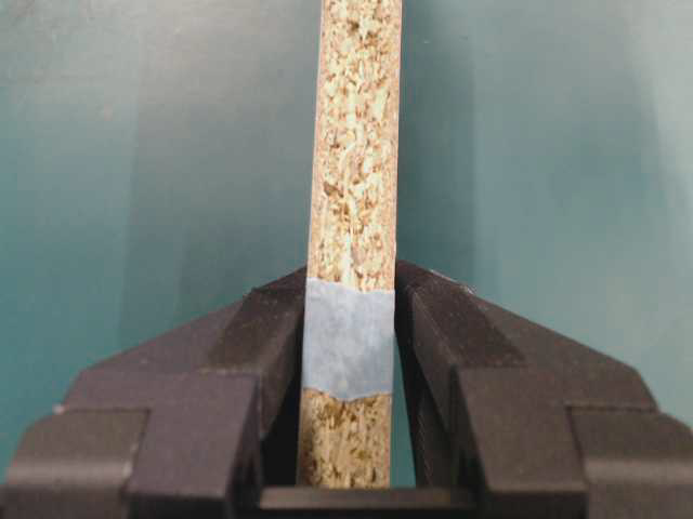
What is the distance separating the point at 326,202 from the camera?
0.363ft

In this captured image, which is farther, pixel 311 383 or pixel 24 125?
pixel 24 125

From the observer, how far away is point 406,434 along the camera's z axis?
15.6cm

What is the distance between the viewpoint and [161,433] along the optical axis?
0.232 feet

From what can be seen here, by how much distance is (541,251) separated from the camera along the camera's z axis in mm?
151

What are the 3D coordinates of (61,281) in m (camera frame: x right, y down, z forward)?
(-0.059, 0.006, 0.149)

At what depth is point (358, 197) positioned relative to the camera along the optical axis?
0.112m

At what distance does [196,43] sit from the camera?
16.2cm

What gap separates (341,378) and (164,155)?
0.258 feet

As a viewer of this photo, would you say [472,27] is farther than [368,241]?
Yes

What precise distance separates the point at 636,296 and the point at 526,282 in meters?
0.024

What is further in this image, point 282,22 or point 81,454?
point 282,22

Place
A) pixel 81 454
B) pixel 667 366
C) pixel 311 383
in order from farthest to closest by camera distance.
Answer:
pixel 667 366 → pixel 311 383 → pixel 81 454

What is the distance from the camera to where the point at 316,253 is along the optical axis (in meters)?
0.115

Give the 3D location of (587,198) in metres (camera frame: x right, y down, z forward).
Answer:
(0.057, -0.013, 0.153)

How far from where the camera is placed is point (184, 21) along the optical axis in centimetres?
16.4

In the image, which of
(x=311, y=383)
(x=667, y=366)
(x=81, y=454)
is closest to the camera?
(x=81, y=454)

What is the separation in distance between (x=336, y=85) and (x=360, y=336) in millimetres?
43

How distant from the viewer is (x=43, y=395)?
0.143 m

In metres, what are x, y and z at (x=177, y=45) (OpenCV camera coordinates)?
(-0.037, -0.049, 0.162)

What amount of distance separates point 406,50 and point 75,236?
0.284 ft

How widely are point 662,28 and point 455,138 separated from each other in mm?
58
